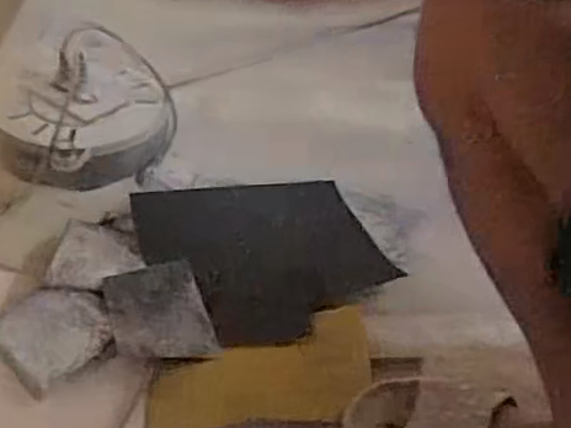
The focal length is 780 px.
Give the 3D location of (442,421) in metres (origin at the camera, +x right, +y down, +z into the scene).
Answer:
(0.137, 0.181, 0.674)

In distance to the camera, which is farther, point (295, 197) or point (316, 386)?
point (295, 197)

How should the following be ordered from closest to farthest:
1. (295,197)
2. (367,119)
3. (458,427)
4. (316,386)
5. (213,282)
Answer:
(458,427), (316,386), (213,282), (295,197), (367,119)

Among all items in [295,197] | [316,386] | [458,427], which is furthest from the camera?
[295,197]

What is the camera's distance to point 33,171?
987 mm

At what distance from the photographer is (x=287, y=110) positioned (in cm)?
119.3

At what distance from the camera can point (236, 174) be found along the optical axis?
106.5 cm

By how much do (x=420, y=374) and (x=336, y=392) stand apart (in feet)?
0.276

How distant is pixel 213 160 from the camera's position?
1.103 m

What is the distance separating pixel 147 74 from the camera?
108.2 centimetres

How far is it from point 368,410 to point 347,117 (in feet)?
1.960

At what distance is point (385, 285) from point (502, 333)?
14.1 centimetres

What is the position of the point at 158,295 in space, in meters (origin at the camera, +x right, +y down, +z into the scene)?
(-0.136, 0.088, 0.840)

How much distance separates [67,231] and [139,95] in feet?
0.822

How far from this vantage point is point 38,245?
0.911m

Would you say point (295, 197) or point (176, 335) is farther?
point (295, 197)

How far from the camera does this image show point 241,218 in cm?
93.4

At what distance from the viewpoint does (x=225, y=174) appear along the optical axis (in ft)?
3.479

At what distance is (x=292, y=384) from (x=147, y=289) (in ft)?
0.651

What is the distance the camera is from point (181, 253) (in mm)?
890

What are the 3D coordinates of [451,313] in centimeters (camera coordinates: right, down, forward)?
(18.6, 11.1, 86.8)

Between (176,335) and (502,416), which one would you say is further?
(176,335)

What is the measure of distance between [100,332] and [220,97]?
487 millimetres
